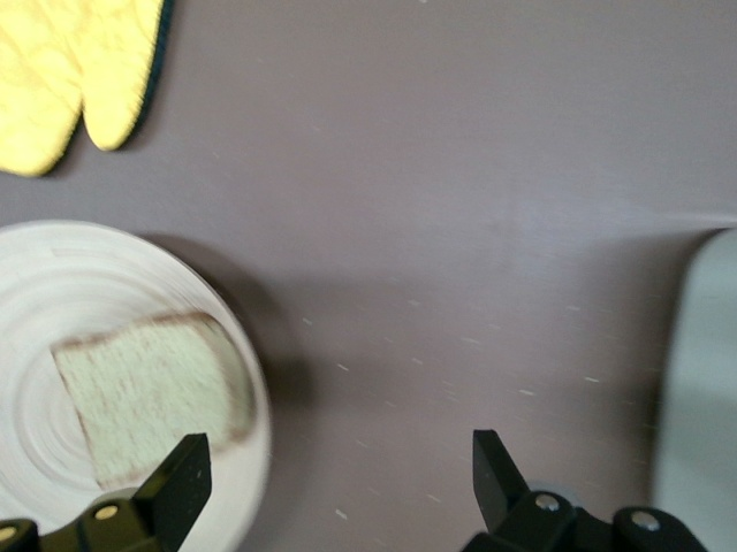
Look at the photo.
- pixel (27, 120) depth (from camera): 35.4cm
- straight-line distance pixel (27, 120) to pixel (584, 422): 49.3cm
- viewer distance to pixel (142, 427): 33.1cm
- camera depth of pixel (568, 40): 31.9cm
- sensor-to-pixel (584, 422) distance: 32.7cm
